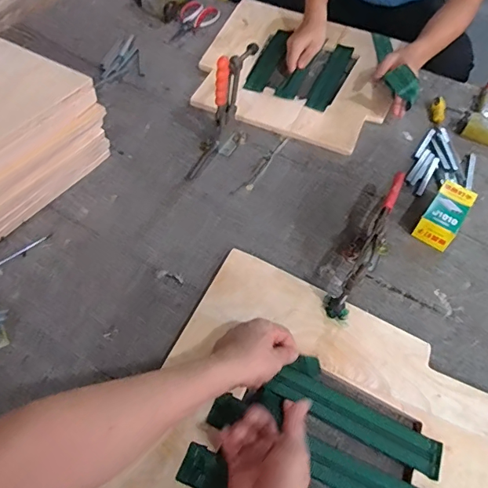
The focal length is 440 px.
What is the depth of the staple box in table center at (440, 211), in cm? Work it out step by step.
Opposite edges: (461, 185), (427, 245)
True size ≈ 12.4 cm
Apparent size = √((461 − 427)² + (245 − 185)²) = 69 px
Depth = focal length × true size / apparent size = 440 × 12.4 / 69 = 79.1 cm
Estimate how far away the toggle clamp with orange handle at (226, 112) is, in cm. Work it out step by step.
Opposite edges: (238, 55), (192, 180)
True size ≈ 24.7 cm
Apparent size = √((238 − 192)² + (180 − 55)²) = 133 px
Depth = focal length × true size / apparent size = 440 × 24.7 / 133 = 81.7 cm
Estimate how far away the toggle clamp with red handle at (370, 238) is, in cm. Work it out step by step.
Opposite edges: (400, 171), (335, 319)
True size ≈ 26.6 cm
Apparent size = √((400 − 335)² + (319 − 171)²) = 162 px
Depth = focal length × true size / apparent size = 440 × 26.6 / 162 = 72.2 cm
